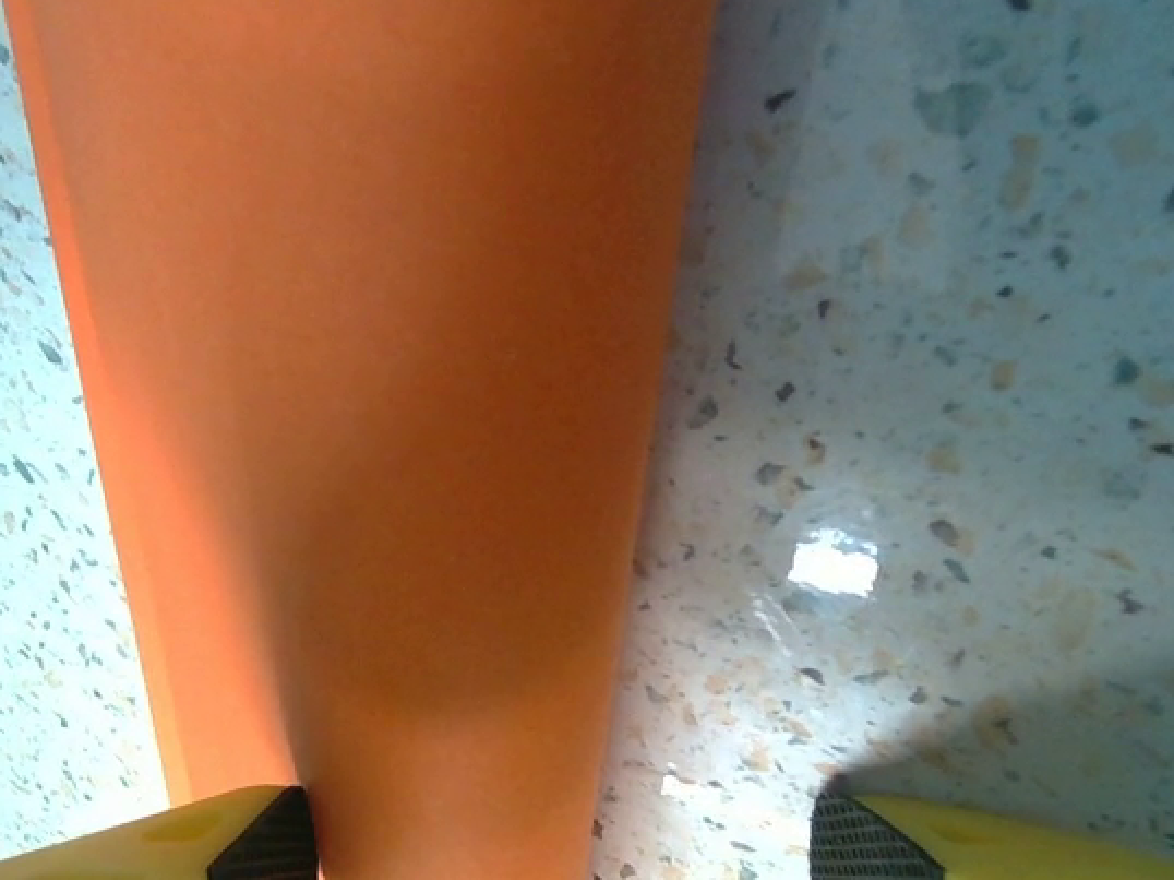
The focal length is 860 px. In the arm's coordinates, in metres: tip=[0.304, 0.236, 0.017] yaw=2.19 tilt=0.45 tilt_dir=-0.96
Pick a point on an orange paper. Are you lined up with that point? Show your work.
Orange paper: pixel (367, 210)
Spot straight below the gripper: (574, 826)
Gap right in the image ≈ -0.007 m
Gap up in the image ≈ 0.065 m
Image right, in the arm's axes = (cos(yaw), sin(yaw)) = (cos(2.19), sin(2.19)) = (-0.580, 0.814)
Image up, in the arm's axes = (-sin(yaw), cos(yaw)) = (-0.814, -0.580)
Move = gap right * image right + gap up * image up = -0.007 * (-0.580, 0.814) + 0.065 * (-0.814, -0.580) = (-0.049, -0.043) m
New position = tip + move = (0.304, 0.236) + (-0.049, -0.043) = (0.255, 0.193) m
Length of the move = sqrt((-0.049)^2 + (-0.043)^2) = 0.065 m
Lined up (within 0.02 m)? 0.065 >= 0.02, so no
